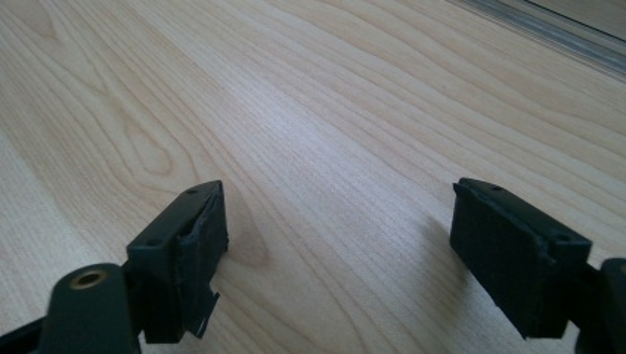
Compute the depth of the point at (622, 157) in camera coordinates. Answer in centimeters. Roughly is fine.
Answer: Around 12 cm.
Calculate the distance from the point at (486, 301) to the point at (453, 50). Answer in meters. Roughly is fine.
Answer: Around 0.11 m.
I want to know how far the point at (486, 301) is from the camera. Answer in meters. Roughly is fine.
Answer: Around 0.10 m.
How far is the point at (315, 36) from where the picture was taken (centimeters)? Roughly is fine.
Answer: Around 15 cm.
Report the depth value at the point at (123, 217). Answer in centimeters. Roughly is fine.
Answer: Around 11 cm.
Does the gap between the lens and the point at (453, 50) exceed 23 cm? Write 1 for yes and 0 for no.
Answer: 0
